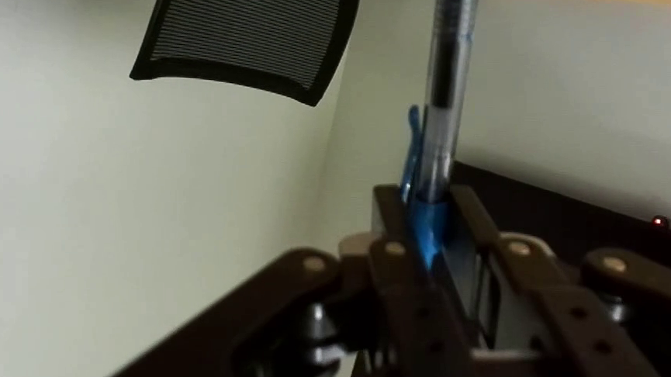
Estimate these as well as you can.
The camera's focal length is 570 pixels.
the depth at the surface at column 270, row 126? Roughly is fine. 1.9 metres, roughly.
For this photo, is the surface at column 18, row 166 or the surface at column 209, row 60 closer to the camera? I'd say the surface at column 209, row 60.
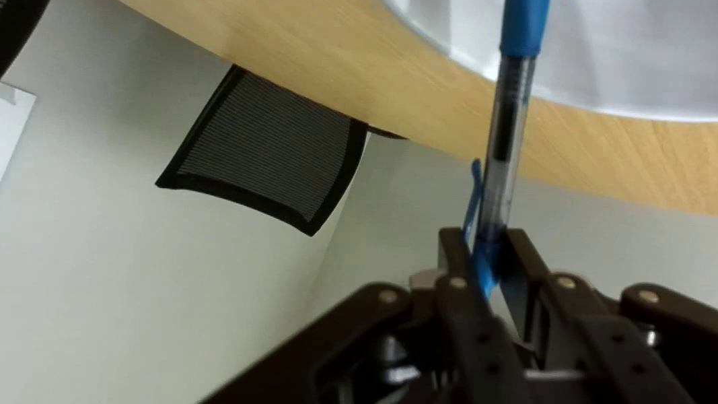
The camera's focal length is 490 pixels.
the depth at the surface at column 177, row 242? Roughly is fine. 1.7 metres, roughly.
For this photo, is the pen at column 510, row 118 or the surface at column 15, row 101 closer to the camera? I'd say the pen at column 510, row 118.
